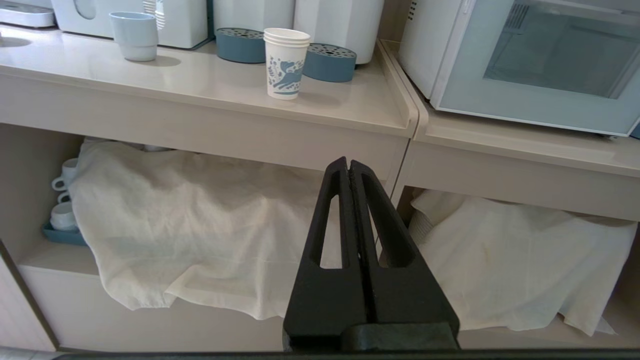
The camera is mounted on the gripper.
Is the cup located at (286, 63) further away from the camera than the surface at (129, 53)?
no
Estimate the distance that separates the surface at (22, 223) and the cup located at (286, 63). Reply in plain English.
Between the surface at (22, 223) and the cup located at (286, 63), the distance is 75.7 centimetres.
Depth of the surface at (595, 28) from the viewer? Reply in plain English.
From the lens, the surface at (595, 28) is about 51.8 centimetres away.
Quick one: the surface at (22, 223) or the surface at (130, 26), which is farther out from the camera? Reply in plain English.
Of the surface at (130, 26) and the surface at (22, 223), the one with the larger depth is the surface at (22, 223).
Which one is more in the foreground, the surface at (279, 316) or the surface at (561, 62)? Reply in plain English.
In the comparison between the surface at (279, 316) and the surface at (561, 62), the closer to the camera is the surface at (561, 62).
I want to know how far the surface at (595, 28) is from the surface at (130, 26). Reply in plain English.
The straight-line distance between the surface at (595, 28) and the surface at (130, 26) is 76.9 centimetres.
